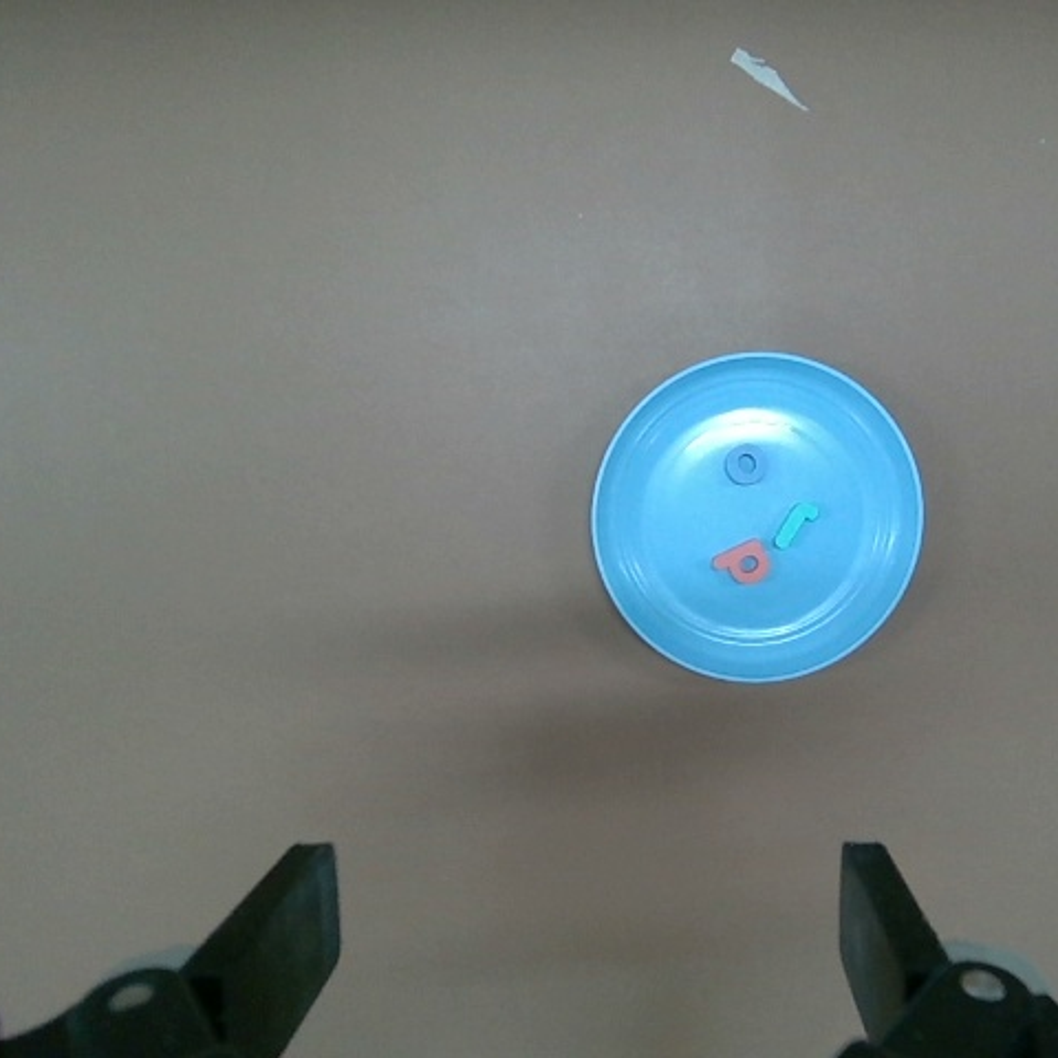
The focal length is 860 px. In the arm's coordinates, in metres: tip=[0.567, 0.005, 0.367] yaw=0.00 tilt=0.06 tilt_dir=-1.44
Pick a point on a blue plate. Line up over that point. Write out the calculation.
Blue plate: pixel (759, 497)
Spot straight below the gripper: (624, 553)
Error right in the picture ≈ 0.083 m
Error up in the picture ≈ 0.032 m
Picture right, in the arm's axes = (cos(yaw), sin(yaw)) = (cos(0.00), sin(0.00)) = (1.000, 0.000)
Picture up, in the arm's axes = (-sin(yaw), cos(yaw)) = (0.000, 1.000)
Move = error right × picture right + error up × picture up = 0.083 × (1.000, 0.000) + 0.032 × (0.000, 1.000) = (0.083, 0.032) m
Goal = tip + move = (0.567, 0.005) + (0.083, 0.032) = (0.650, 0.037) m
Length of the move = √(0.083² + 0.032²) = 0.089 m
Already lined up (within 0.02 m)? 0.089 ≥ 0.02, so no
